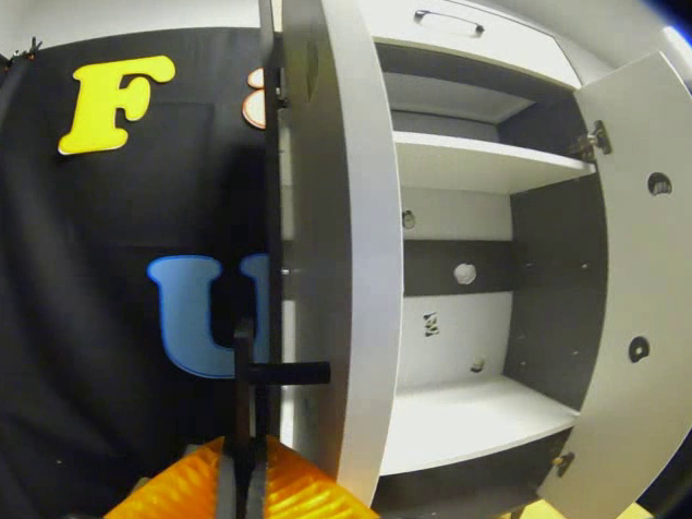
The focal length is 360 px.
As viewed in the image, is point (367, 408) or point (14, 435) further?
point (14, 435)

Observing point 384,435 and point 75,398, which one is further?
point 75,398

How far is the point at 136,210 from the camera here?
0.51 m

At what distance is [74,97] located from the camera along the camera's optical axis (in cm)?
48.5

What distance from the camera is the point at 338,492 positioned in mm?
84

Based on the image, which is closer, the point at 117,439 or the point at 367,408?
the point at 367,408

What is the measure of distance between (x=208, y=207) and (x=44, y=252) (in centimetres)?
34.2

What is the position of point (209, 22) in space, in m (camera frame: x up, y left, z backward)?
(0.599, 0.243, -0.555)

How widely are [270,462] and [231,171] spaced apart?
541 millimetres

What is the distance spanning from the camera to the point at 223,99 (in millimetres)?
553

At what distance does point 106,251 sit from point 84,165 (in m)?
0.20

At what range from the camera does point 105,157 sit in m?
0.50

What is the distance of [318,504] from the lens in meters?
0.08

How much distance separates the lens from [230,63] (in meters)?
0.56

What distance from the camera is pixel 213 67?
55.1 cm

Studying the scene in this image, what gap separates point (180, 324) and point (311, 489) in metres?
0.51

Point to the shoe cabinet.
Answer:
[477,170]

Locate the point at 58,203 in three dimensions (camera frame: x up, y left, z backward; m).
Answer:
(0.130, 0.521, -0.477)
